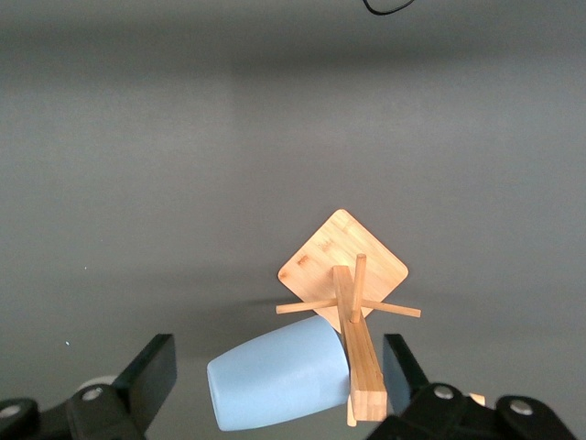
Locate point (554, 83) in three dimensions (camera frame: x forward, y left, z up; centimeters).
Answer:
(53.6, -39.5, 21.0)

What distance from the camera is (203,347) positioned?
0.636m

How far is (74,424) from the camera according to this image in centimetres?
9.3

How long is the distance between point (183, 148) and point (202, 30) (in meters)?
0.186

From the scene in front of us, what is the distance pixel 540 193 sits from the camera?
56.2 cm

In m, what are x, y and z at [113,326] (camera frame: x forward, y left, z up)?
(0.640, 0.333, -0.192)

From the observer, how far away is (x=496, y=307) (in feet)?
1.949

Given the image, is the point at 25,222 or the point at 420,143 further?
the point at 25,222

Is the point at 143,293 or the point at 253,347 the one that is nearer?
the point at 253,347

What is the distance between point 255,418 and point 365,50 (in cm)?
51.6

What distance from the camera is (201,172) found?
589 mm

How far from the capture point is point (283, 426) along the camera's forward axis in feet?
2.145

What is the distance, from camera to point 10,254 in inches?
24.81

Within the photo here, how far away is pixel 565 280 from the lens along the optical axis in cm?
58.1

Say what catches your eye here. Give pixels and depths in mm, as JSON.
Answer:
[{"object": "cup", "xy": [279, 384], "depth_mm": 274}]

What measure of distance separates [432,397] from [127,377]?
0.097 m

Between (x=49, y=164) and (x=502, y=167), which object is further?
(x=49, y=164)

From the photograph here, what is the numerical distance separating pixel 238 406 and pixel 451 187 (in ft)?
1.523
